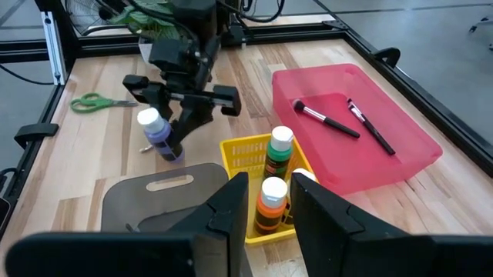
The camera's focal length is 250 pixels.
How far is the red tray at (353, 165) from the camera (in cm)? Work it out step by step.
Real span ≈ 27.5 cm
Opposite edges: (285, 70), (397, 181)
Span in pixels = √((397 − 285)² + (181 − 70)²) = 158 px
Depth = focal length × real span ÷ span in pixels = 250 × 27.5 ÷ 158 = 43.5 cm
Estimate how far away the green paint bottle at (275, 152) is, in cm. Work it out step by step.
Real span ≈ 3.3 cm
Opposite edges: (266, 151), (291, 155)
Span in pixels = √((291 − 266)² + (155 − 151)²) = 25 px
Depth = focal length × real span ÷ span in pixels = 250 × 3.3 ÷ 25 = 33.0 cm
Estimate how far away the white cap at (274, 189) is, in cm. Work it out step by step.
Real span ≈ 3.2 cm
Opposite edges: (274, 177), (274, 208)
Span in pixels = 208 − 177 = 31 px
Depth = focal length × real span ÷ span in pixels = 250 × 3.2 ÷ 31 = 25.8 cm
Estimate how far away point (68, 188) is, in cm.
36.6
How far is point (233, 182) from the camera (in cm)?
9.3
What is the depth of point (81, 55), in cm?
60.8
